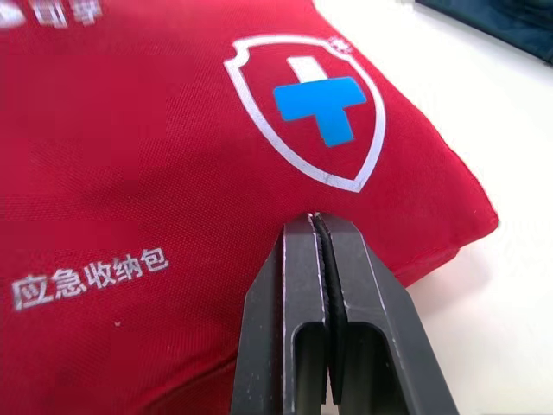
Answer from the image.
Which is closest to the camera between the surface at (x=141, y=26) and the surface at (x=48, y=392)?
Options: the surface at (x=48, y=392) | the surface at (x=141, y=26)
the surface at (x=48, y=392)

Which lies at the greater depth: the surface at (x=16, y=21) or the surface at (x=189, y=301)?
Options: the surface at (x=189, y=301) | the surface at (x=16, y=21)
the surface at (x=16, y=21)

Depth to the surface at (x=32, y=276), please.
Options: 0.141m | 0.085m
0.085m

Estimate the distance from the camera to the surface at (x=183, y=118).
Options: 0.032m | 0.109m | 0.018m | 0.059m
0.109m

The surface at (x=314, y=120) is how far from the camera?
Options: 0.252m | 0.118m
0.118m

